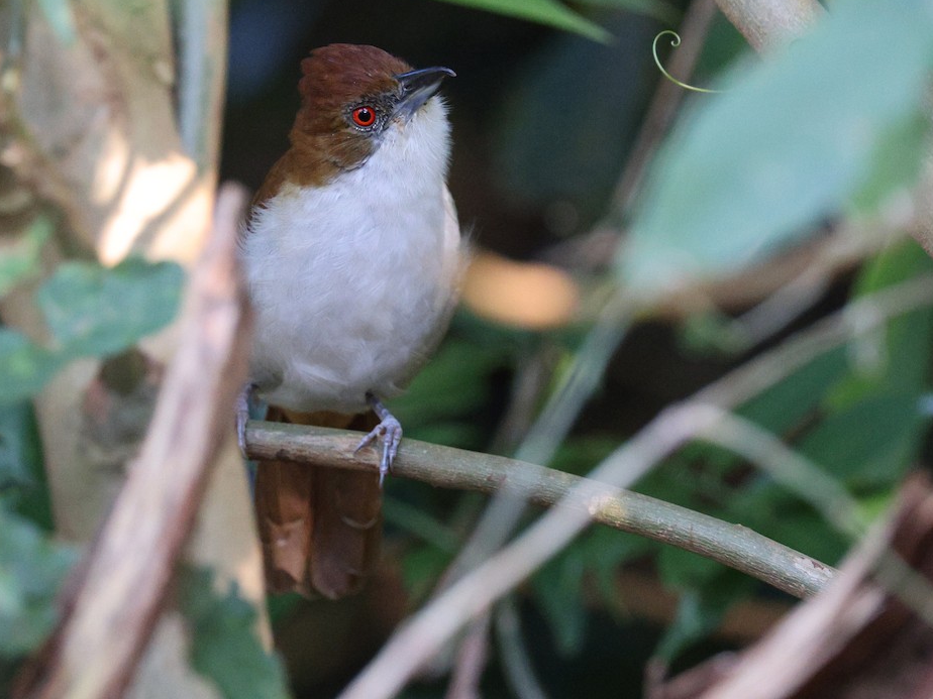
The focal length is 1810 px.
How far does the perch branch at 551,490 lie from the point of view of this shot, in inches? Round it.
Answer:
Roughly 20 inches.
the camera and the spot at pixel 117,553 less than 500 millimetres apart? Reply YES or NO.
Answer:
YES
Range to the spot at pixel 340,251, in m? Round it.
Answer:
Looks like 0.65 metres.
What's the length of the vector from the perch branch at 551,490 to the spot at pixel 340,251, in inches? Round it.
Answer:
Somewhere around 7 inches.
